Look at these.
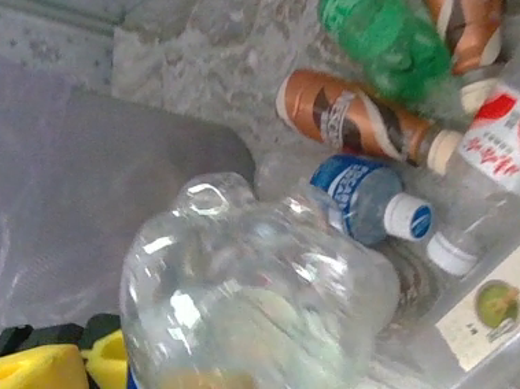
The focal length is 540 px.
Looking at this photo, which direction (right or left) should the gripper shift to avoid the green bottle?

left

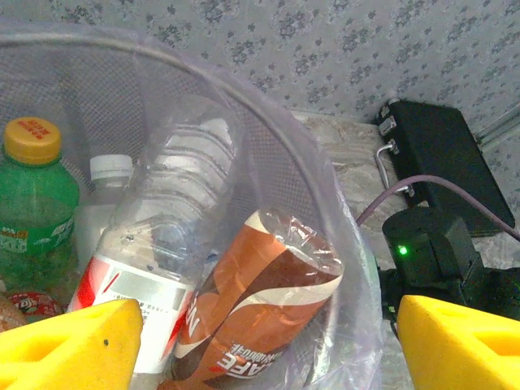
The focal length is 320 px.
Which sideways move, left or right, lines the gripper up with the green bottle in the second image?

left

